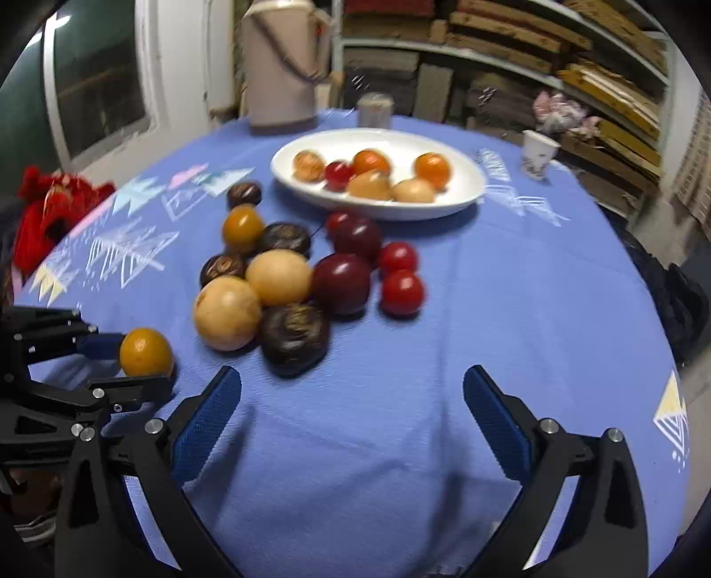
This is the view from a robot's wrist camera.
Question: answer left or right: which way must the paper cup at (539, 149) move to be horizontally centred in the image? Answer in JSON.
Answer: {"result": "left"}

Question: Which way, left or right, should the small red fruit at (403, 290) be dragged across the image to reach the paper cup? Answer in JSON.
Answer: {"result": "right"}

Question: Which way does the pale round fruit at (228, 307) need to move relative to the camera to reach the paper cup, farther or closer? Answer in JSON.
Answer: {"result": "farther"}

